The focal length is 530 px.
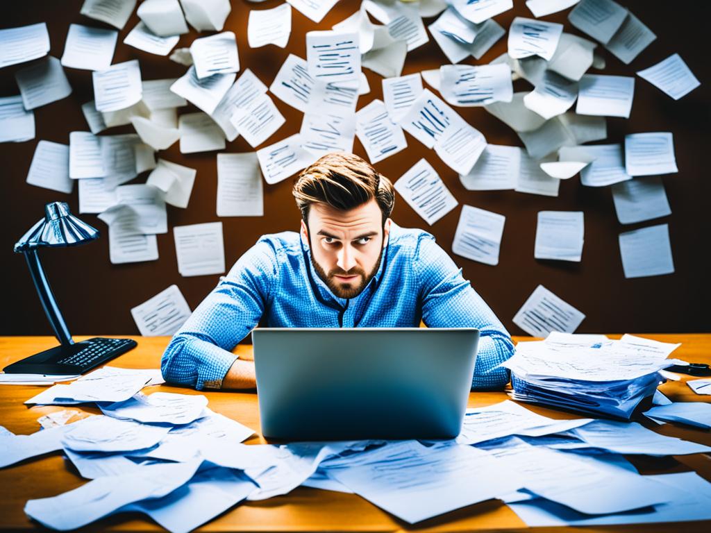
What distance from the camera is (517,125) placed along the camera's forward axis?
1829mm

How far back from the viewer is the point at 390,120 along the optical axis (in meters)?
1.86

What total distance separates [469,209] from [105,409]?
52.4 inches

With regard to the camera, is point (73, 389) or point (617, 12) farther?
point (617, 12)

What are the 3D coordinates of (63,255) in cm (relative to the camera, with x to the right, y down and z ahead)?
(-105, -4, 192)

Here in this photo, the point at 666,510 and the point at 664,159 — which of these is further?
the point at 664,159

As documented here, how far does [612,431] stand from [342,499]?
489 mm

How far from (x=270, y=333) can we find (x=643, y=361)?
76 centimetres

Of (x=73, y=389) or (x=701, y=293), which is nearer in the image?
(x=73, y=389)

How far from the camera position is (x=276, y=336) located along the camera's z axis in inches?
30.1

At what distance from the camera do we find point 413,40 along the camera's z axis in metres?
1.82

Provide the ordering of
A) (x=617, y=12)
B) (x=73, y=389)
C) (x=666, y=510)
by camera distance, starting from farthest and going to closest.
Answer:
(x=617, y=12)
(x=73, y=389)
(x=666, y=510)

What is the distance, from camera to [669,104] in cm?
184

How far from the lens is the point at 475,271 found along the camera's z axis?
192 centimetres

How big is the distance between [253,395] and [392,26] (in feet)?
4.35

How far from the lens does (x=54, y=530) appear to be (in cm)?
64

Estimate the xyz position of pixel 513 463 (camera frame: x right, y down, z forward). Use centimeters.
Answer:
(23, 29, 79)

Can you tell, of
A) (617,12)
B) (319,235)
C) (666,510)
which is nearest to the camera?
(666,510)

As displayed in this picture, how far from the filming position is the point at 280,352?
2.55ft

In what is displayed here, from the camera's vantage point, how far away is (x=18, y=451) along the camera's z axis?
2.72 ft

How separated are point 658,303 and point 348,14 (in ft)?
4.92

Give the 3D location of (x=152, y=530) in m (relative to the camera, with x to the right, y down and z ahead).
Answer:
(-0.25, 0.32, 0.65)

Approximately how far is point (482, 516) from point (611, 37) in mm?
1723
